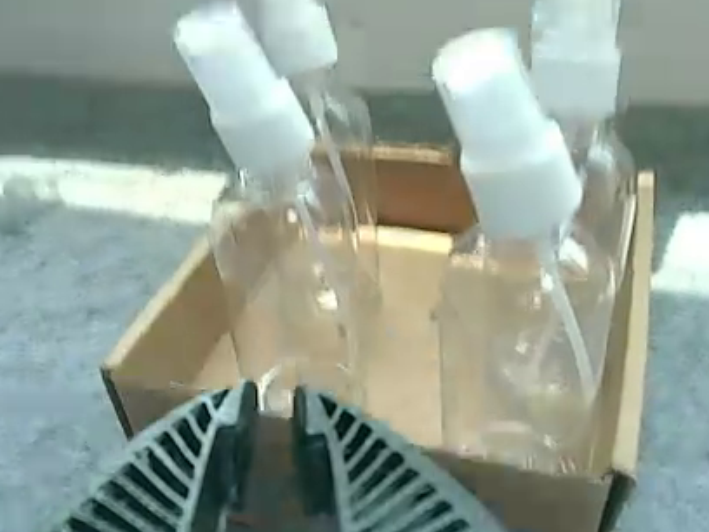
Input: Which would the camera see as farther away: point (292, 145) or point (687, 339)? Tell me briefly.
Output: Point (687, 339), I'd say.
Input: Need the closer of point (86, 252) and point (529, 103) to the camera. Tell me briefly.
Output: Point (529, 103) is closest.
Input: For my depth test, please say which of point (155, 145) and point (497, 513) is the farther object. Tell me briefly.
Output: The more distant is point (155, 145).
Input: Does the gap between the lens and point (226, 26) exceed 13 cm? Return a boolean.
Output: True
Input: I need the actual distance from point (155, 145) to point (86, 252), not the on-screen one. (Unit: cm) No need to be exact. Tell me briefly.
Output: Approximately 10 cm.
Input: How far do you reckon point (497, 513) is from point (687, 339)? (Unit: cm) No need to be exact. Tell me briefly.
Output: Close to 11 cm.
